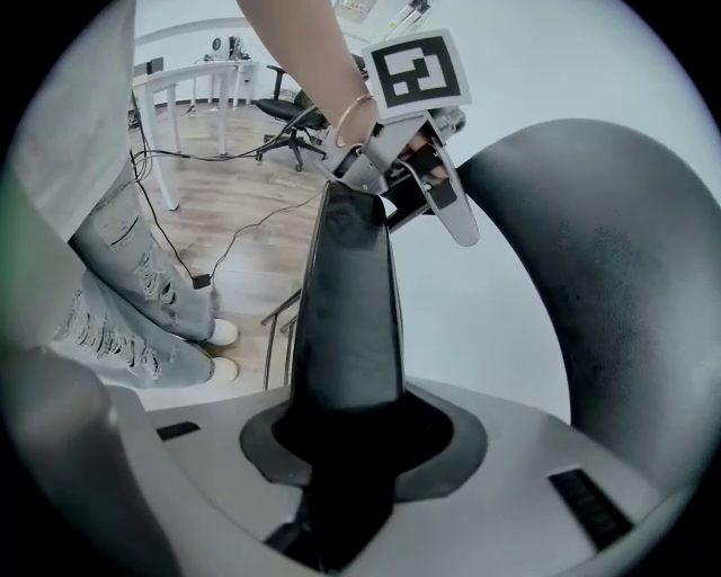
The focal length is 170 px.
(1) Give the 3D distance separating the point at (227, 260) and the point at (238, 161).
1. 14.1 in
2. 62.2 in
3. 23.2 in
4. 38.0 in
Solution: 4
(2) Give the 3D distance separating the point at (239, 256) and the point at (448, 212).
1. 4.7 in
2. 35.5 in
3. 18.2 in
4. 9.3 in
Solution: 2
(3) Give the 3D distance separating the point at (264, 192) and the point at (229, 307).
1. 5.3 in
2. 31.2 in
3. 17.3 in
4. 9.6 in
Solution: 2
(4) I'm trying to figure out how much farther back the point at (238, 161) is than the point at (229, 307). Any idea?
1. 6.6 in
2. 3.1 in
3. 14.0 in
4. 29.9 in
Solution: 3
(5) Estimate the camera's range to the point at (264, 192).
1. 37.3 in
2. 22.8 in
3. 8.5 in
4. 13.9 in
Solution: 1
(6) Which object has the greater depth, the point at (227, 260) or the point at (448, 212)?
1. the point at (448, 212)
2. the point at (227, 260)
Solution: 2
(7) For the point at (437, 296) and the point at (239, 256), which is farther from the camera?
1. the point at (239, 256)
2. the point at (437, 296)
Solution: 1
